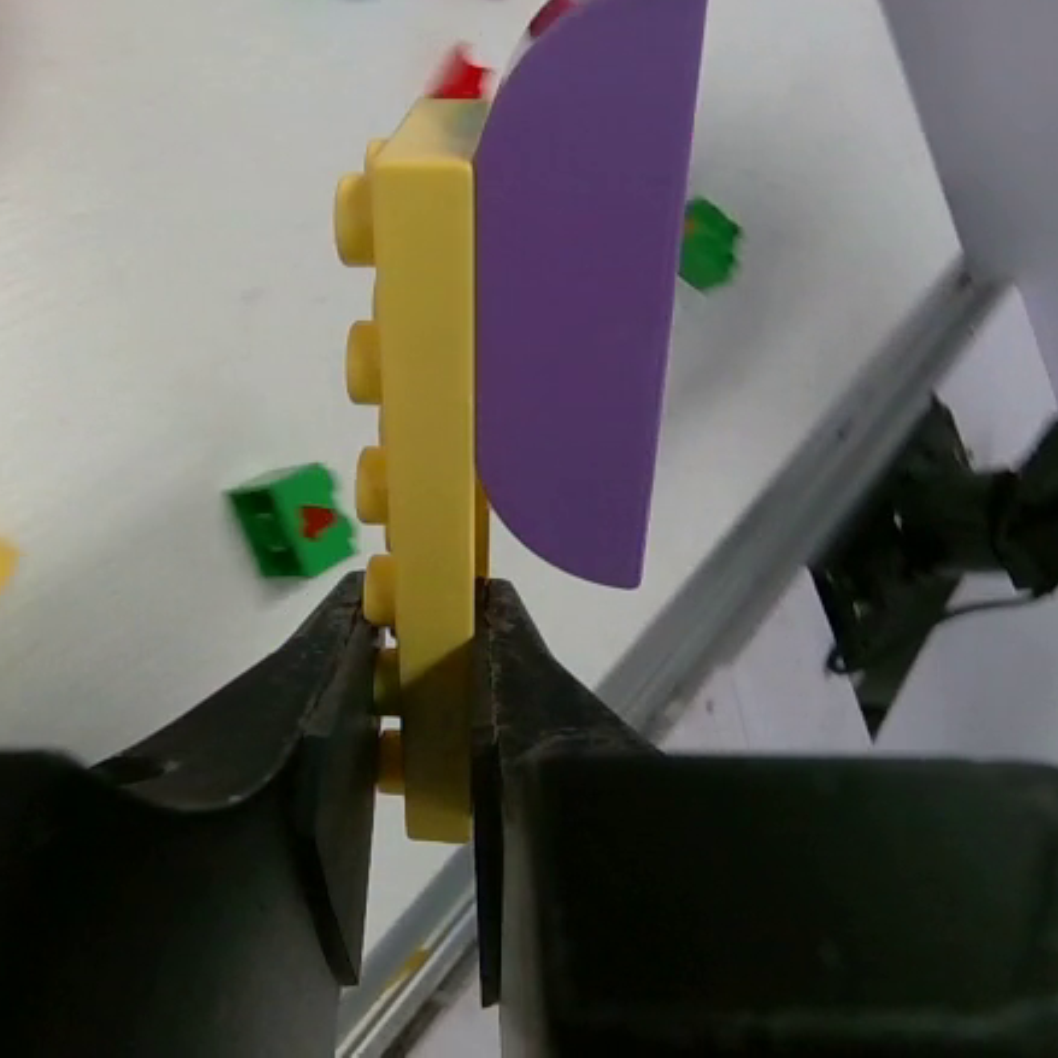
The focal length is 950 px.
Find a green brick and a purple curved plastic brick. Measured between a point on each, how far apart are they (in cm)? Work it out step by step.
Green brick: at (280, 509), depth ≈ 28.3 cm
Purple curved plastic brick: at (582, 165), depth ≈ 8.9 cm
Offset across the image ≈ 7.5 cm
Depth offset = 28.3 - 8.9 = 19.4 cm
Distance = sqrt(offset across the image^2 + depth offset^2) = sqrt(7.5^2 + 19.4^2) = 20.8 cm
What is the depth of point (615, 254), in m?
0.092
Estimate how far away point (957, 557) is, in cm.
54.5
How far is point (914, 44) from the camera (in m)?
0.682
